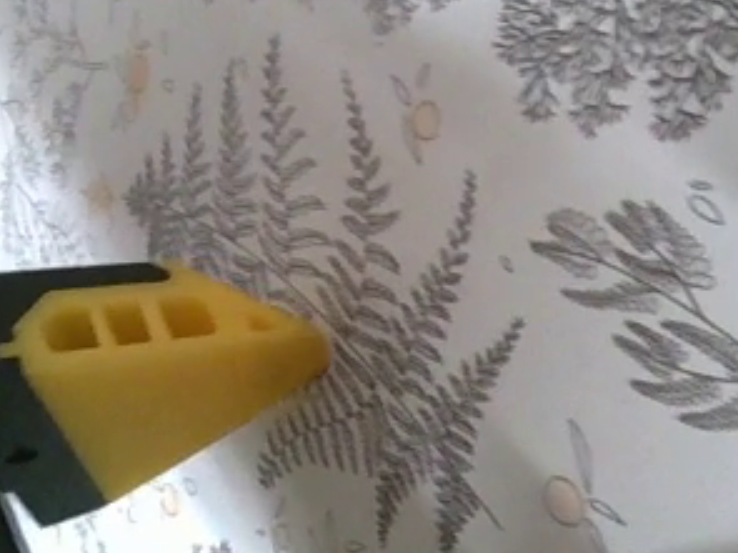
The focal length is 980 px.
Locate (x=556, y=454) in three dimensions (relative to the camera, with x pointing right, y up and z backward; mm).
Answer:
(31, -29, -163)

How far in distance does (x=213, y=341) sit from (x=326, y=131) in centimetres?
5.2

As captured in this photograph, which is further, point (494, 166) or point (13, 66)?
point (13, 66)

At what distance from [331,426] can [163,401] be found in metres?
0.038

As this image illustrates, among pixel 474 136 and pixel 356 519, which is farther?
pixel 356 519

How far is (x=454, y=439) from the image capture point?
183 millimetres

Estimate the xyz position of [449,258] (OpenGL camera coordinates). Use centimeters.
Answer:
(1.5, 0.3, -18.2)

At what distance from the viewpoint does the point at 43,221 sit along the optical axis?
343mm

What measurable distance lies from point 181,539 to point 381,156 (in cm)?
13.3

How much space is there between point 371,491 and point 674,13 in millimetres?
111

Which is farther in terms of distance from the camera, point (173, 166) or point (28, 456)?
point (173, 166)

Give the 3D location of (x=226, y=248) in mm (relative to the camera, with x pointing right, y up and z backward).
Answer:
(-36, 7, -244)

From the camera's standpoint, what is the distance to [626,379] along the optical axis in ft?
0.498

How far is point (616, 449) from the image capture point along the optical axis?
154mm

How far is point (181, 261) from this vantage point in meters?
0.264

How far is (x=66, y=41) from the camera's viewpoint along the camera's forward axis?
0.323m

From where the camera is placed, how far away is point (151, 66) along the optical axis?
0.897ft

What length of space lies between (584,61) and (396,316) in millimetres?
64

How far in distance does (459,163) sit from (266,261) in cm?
6.8

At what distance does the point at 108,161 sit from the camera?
29.9cm

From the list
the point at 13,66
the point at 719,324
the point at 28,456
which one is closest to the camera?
the point at 719,324

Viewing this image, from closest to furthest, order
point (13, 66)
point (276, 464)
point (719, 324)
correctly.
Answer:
1. point (719, 324)
2. point (276, 464)
3. point (13, 66)

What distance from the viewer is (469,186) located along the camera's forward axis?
0.177 m
